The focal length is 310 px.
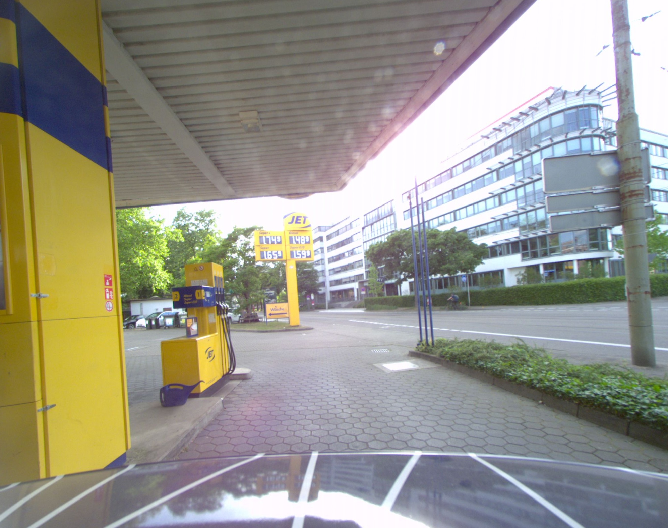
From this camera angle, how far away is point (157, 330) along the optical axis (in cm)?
2505

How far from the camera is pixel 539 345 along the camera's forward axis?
10.4 metres

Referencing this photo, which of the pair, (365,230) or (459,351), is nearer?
(459,351)

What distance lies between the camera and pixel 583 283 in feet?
83.1

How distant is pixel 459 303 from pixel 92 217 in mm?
29824

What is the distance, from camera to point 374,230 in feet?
207

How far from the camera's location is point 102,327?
95.4 inches

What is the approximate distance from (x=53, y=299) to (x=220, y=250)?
24.1 metres

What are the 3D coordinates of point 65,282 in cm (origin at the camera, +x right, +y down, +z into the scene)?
(-199, 13, 214)

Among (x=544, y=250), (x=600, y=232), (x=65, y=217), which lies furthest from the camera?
(x=544, y=250)

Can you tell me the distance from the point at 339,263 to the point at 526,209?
153 ft

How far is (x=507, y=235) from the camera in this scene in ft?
127

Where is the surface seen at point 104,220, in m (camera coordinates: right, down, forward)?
(-2.07, -0.39, 2.68)

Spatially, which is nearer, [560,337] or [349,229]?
[560,337]

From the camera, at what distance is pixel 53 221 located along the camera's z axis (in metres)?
2.12

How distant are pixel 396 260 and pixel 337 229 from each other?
43.8 m

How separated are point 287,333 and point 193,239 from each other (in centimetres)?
4713

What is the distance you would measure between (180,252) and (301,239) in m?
43.3

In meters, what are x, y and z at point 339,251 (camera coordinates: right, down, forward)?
(1.09, -2.81, 78.35)

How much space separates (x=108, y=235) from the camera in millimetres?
2699

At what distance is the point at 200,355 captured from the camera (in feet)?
15.0

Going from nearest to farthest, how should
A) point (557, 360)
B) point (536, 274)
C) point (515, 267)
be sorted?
1. point (557, 360)
2. point (536, 274)
3. point (515, 267)

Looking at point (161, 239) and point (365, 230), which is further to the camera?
point (365, 230)
